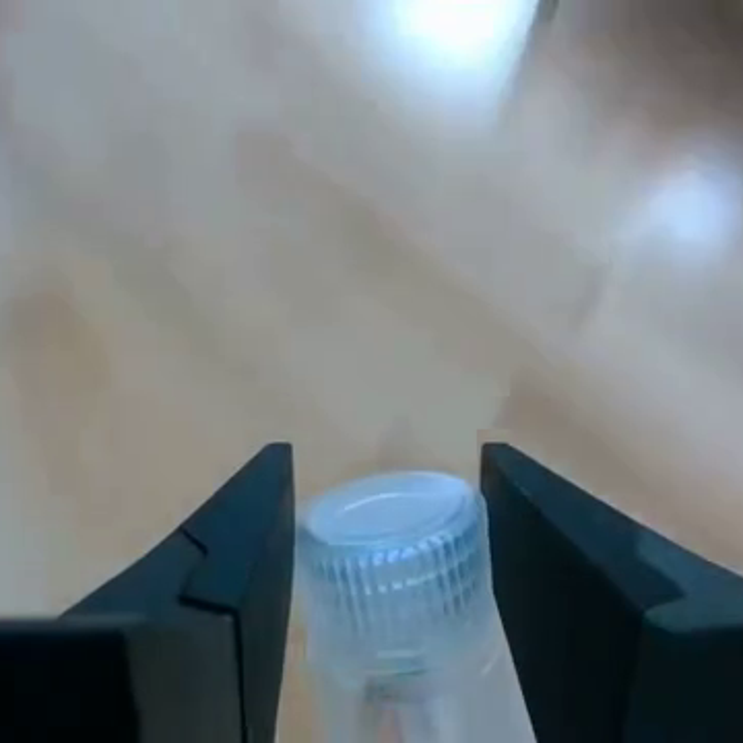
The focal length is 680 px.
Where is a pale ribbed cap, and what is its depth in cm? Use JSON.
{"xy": [393, 529], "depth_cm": 9.7}
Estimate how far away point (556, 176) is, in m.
0.255
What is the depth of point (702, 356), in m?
0.229
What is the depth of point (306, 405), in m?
0.218
